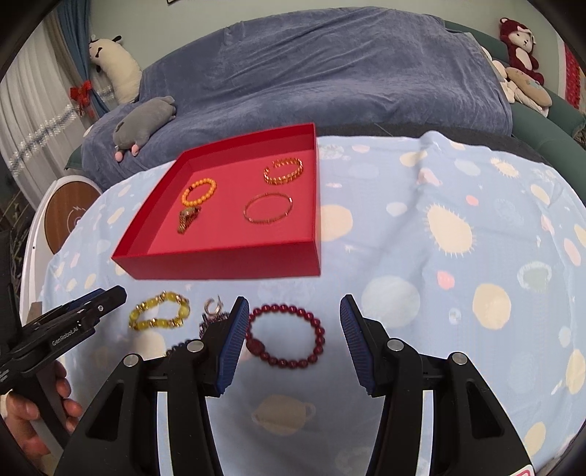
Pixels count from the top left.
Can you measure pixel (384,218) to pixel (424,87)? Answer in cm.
91.4
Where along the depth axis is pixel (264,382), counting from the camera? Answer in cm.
14.7
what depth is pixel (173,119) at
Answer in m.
1.051
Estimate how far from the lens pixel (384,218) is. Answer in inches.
8.9
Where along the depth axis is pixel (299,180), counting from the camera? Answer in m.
0.297
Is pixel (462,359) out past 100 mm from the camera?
No.
